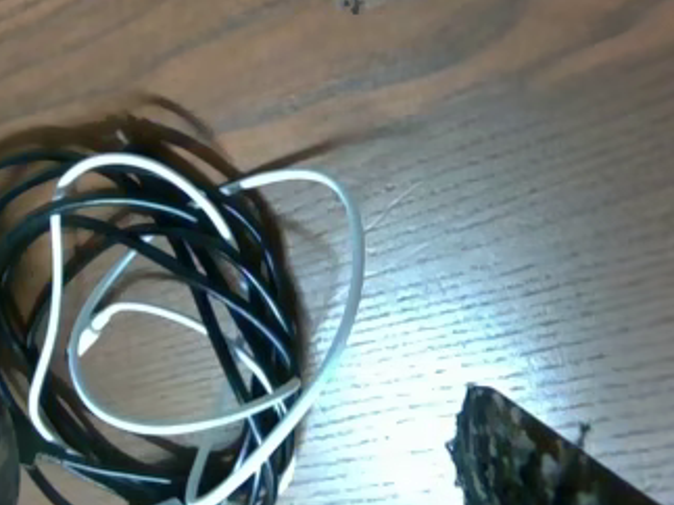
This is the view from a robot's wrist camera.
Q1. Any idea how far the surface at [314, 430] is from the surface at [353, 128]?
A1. 108 mm

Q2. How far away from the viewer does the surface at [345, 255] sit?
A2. 219 mm

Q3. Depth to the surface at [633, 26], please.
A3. 183 mm

